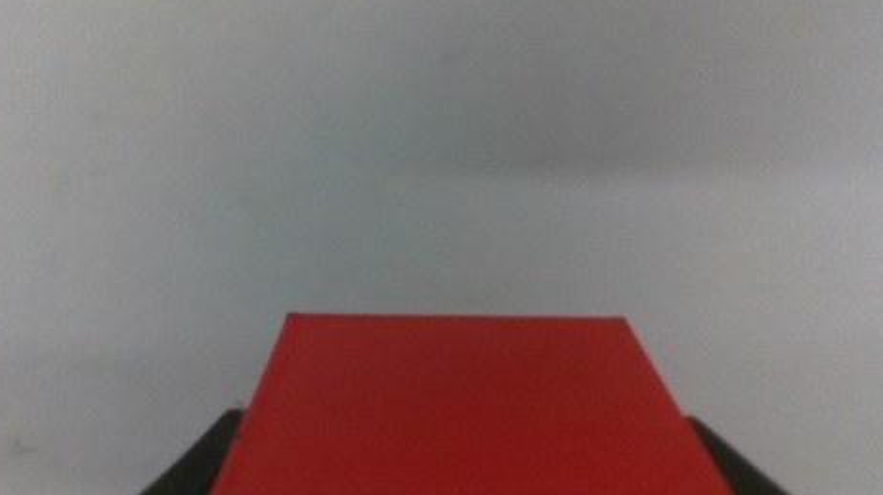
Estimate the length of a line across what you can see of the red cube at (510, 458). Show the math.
Physical size ≈ 5.5 cm
Edge pixels: (226, 458), (710, 458)
Size in the image = 710 − 226 = 484 px
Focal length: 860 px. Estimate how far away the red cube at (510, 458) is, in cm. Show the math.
Distance from the camera = focal length × physical size / size in the image = 860 × 5.5 / 484 = 9.8 cm
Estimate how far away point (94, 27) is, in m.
0.190
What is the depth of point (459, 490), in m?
0.088
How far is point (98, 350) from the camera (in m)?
0.208
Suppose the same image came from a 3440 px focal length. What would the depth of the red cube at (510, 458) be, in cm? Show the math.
Distance from the camera = focal length × physical size / size in the image = 3440 × 5.5 / 484 = 39.1 cm
